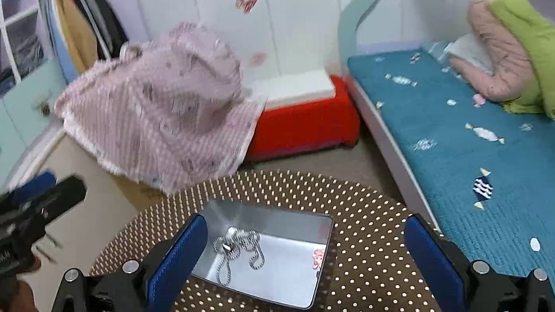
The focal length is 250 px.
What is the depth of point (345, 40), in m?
1.327
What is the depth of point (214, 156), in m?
0.994
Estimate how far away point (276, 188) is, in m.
0.350
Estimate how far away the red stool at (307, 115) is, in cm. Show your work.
Real size ~ 51.1 cm
Opposite edges: (257, 124), (355, 108)
Size in the image = sqrt((355 - 257)**2 + (124 - 108)**2) = 99 px
Depth = focal length * real size / size in the image = 250 * 51.1 / 99 = 129.0 cm
